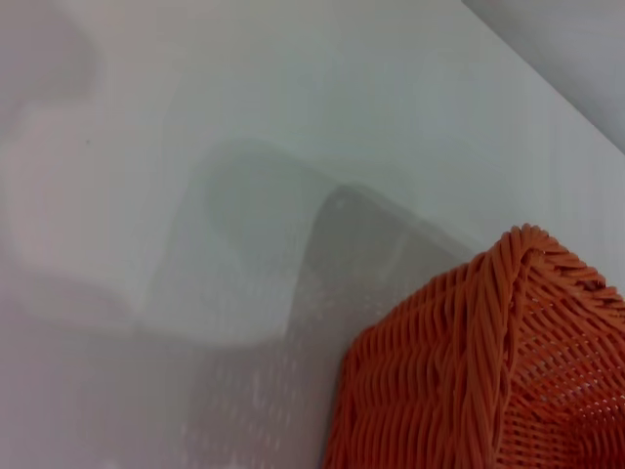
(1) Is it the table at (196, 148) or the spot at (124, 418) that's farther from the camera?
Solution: the table at (196, 148)
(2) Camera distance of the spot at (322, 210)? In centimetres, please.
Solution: 27.9 centimetres
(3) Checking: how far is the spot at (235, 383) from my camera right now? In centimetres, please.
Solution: 23.5 centimetres
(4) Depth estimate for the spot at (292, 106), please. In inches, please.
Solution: 11.0 inches
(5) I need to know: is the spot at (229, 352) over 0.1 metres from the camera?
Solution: yes
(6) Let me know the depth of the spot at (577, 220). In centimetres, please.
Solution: 43.9 centimetres
